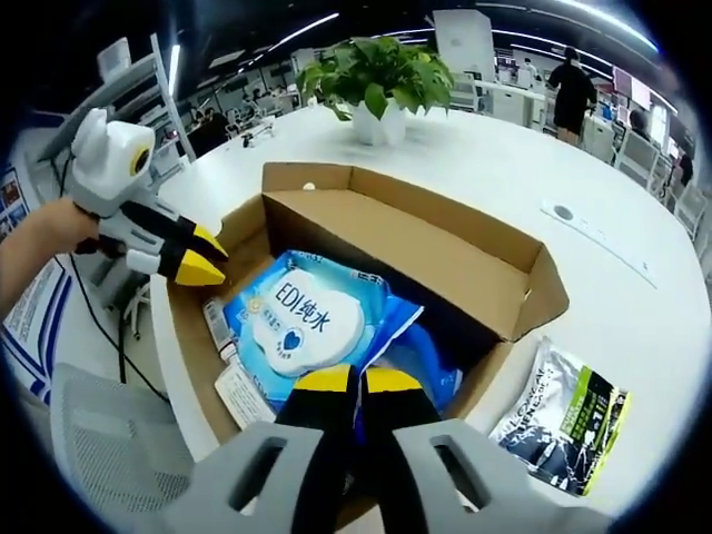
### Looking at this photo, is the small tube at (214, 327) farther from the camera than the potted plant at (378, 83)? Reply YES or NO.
NO

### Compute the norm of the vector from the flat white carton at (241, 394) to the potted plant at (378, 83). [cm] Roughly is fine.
roughly 55 cm

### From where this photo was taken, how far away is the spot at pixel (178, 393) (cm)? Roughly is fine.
Looks like 19 cm.

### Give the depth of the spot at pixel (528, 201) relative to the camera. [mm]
308 mm.

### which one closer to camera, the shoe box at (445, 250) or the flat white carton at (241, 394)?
I'd say the flat white carton.

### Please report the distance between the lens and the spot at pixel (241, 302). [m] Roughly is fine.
Roughly 0.20 m.

